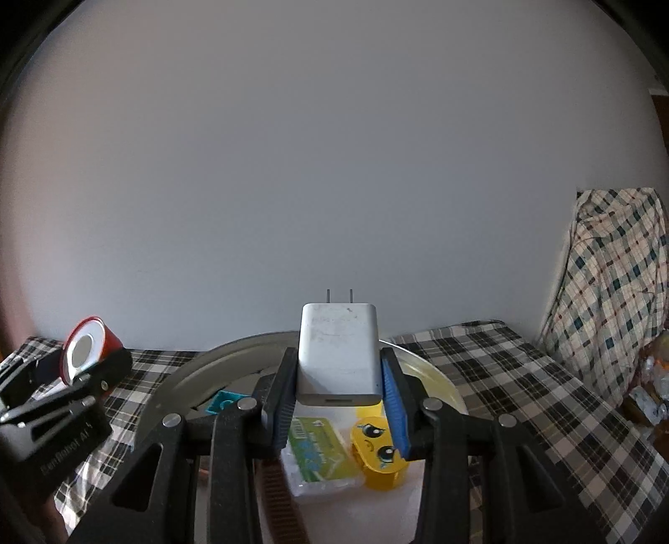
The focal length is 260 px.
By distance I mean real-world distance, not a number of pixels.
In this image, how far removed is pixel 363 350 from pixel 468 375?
26.1 cm

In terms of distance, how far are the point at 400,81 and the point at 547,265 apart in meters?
0.458

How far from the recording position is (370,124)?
0.294 meters

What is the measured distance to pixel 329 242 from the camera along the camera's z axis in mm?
340

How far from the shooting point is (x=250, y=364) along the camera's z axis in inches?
10.98

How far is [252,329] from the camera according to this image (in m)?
0.362

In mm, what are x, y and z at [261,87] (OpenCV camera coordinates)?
(-101, -269, 256)

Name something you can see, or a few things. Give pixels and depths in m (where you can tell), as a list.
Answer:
- yellow face toy (378, 450): 0.162 m
- checked cloth (501, 376): 0.277 m
- teal block (223, 401)
- white charger (340, 356): 0.105 m
- green packet (319, 448): 0.164 m

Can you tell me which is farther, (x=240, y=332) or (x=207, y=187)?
(x=240, y=332)

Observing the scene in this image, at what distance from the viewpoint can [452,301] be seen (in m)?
0.396

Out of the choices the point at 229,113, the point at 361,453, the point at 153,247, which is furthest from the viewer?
the point at 153,247

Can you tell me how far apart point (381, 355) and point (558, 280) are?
0.575 m

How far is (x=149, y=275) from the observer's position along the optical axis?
1.035 feet

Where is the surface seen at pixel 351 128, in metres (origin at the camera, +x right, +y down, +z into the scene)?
(0.020, -0.212, 0.293)

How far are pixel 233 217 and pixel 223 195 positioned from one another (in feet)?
0.112

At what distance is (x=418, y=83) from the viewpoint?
0.904ft

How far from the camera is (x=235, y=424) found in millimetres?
65

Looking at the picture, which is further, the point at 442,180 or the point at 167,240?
the point at 442,180
